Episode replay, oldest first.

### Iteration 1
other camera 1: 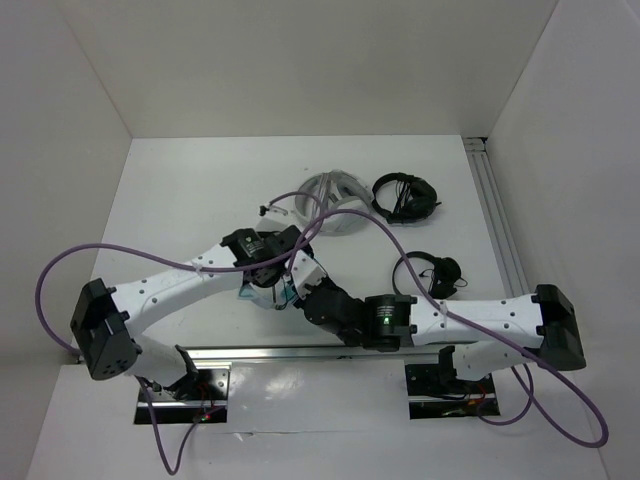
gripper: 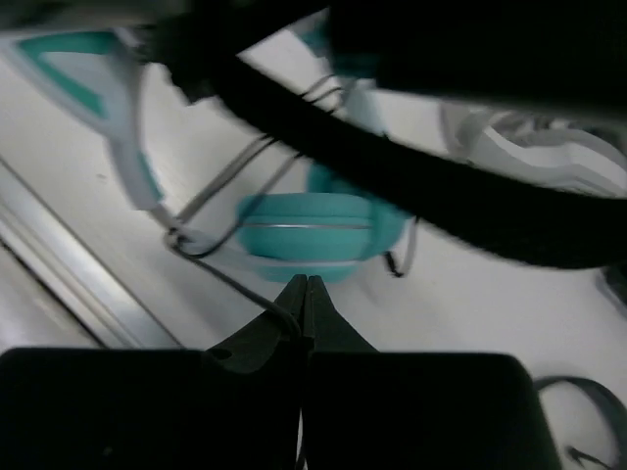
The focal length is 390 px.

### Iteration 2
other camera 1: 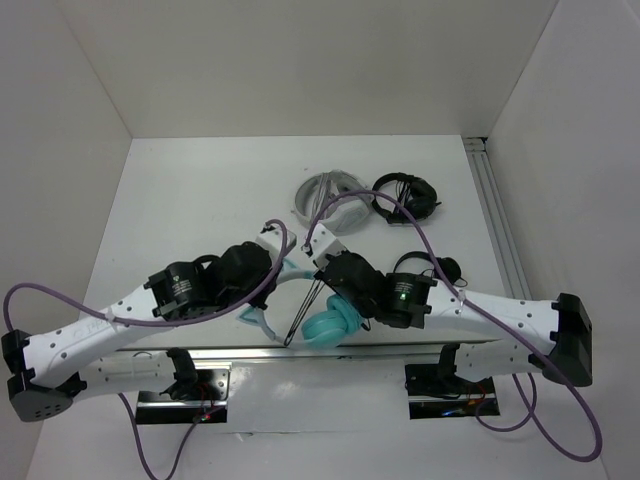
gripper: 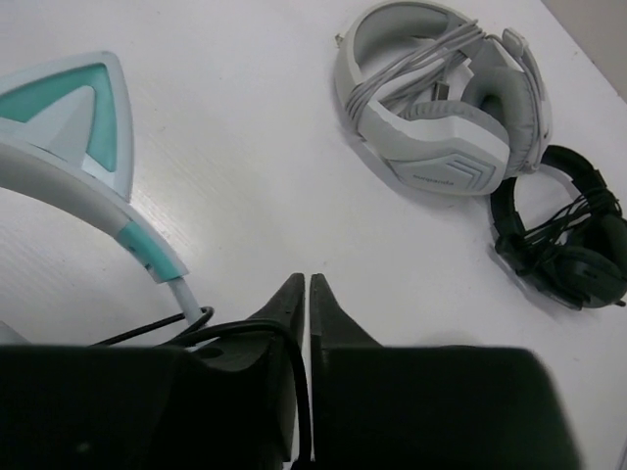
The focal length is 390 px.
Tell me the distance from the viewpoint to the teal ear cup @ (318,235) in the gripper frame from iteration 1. 8.6 inches
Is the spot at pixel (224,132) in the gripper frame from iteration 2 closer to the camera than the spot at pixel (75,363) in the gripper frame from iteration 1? no
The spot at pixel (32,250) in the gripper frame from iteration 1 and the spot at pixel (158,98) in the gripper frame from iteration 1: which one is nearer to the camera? the spot at pixel (32,250) in the gripper frame from iteration 1
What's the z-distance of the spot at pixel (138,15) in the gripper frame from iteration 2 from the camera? 13.3 inches
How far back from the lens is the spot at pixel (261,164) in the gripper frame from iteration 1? 13.9 inches
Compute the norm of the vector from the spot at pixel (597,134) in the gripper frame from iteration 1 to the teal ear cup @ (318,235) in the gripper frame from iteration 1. 13.7 inches
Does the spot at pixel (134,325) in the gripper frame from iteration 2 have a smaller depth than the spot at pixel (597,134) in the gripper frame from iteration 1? yes
